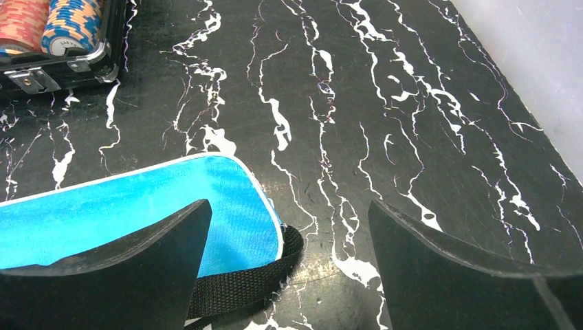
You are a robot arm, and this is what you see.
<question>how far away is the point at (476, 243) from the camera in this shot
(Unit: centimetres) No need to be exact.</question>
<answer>It's about 20 centimetres away.</answer>
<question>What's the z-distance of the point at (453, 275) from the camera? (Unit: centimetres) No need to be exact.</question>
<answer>7 centimetres, roughly.</answer>
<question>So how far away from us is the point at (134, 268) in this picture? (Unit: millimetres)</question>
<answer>Estimated at 79 millimetres.</answer>
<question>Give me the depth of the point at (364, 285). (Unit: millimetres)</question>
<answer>The depth is 190 millimetres.</answer>
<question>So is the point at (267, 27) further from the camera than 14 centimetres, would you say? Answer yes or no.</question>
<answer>yes</answer>
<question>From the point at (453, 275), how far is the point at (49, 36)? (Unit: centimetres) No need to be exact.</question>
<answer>It's about 32 centimetres.</answer>
